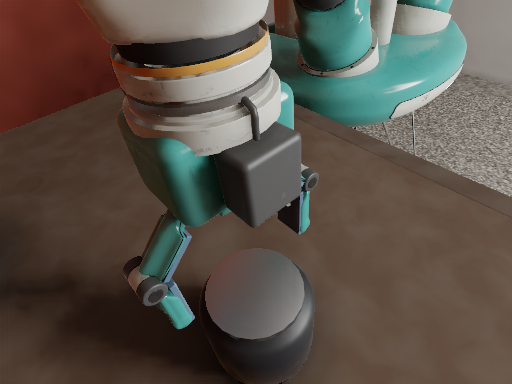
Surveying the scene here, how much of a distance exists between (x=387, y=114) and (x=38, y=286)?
2.050ft

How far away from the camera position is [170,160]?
12.1cm

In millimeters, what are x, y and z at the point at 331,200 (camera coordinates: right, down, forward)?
(98, 11, 418)

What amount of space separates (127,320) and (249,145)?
0.279 m

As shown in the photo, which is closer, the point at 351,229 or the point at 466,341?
the point at 466,341

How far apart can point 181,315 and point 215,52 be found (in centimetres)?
15.3

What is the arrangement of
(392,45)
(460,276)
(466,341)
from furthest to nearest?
(392,45)
(460,276)
(466,341)

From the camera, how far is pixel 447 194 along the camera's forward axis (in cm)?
40.6

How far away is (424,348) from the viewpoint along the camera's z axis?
0.916 ft

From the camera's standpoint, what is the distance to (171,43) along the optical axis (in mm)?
103

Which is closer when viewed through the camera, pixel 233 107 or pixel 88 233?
pixel 233 107

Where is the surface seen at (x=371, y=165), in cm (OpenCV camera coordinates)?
(16.6, -3.8, 46.1)

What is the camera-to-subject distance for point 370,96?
0.594 meters

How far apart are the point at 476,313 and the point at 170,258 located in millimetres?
291

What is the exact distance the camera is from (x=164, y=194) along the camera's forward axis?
0.144 m

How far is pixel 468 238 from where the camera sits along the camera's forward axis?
35.6 cm

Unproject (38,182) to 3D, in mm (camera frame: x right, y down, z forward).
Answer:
(-344, -15, 508)

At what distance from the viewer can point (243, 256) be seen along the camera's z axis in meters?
0.264

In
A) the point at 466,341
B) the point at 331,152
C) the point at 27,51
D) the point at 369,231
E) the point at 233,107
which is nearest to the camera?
the point at 233,107

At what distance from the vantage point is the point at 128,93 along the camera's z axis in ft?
0.395

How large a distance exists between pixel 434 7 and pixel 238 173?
31.94 inches

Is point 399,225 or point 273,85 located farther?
point 399,225

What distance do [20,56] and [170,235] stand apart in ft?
5.022
